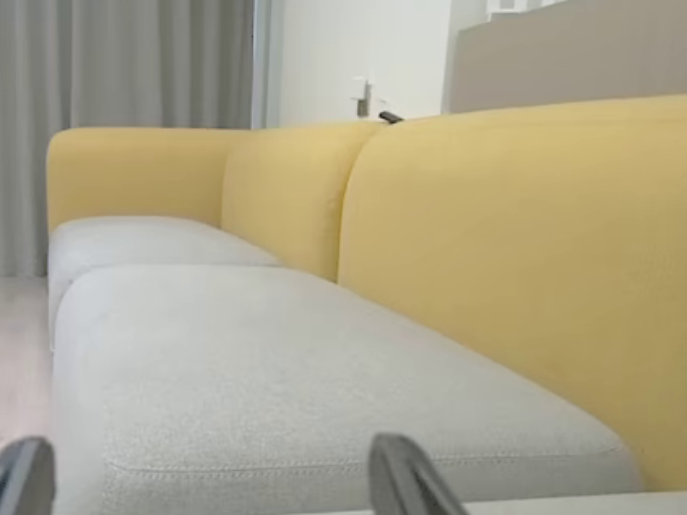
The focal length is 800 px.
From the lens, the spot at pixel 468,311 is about 1.265 m away.
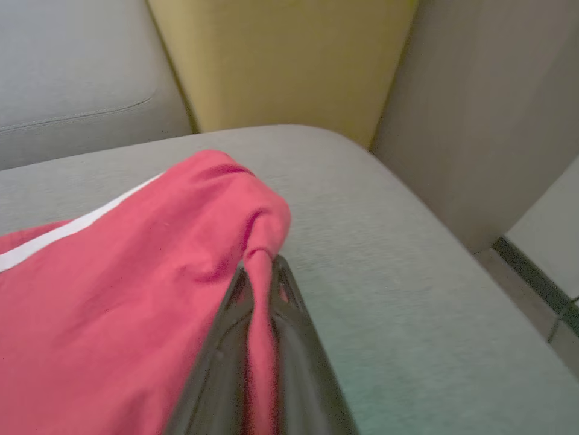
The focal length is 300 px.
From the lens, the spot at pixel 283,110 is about 0.444 m away.
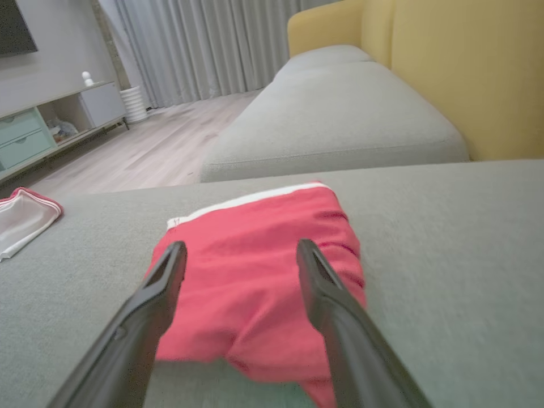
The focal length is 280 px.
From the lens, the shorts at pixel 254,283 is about 0.156 m away.
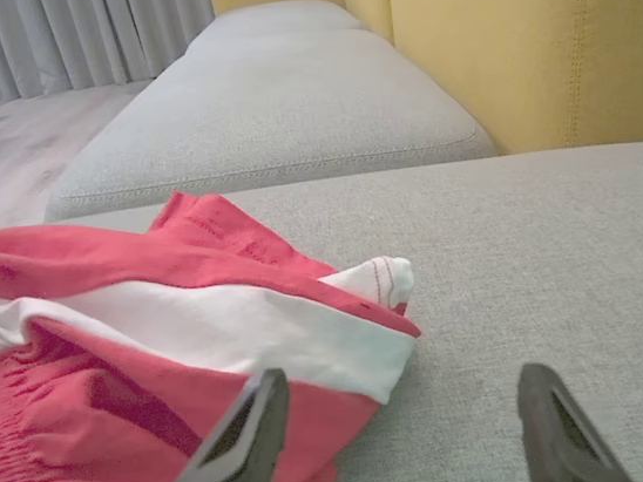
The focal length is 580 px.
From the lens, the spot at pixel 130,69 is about 3.795 m away.
